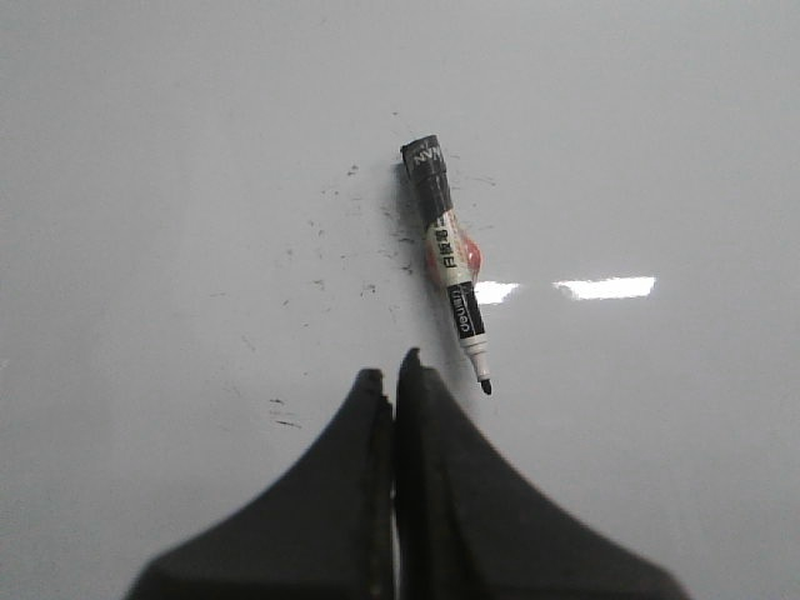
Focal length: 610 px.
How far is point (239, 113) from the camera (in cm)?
35.6
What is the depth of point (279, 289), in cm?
34.8
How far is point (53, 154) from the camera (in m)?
0.358
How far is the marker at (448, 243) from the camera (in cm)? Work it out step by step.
Actual size ~ 11.2 cm
Edges: (411, 143), (485, 342)
Size in the image = sqrt((485 - 411)**2 + (342 - 143)**2) = 212 px
Distance from the camera = focal length * actual size / size in the image = 610 * 11.2 / 212 = 32.2 cm
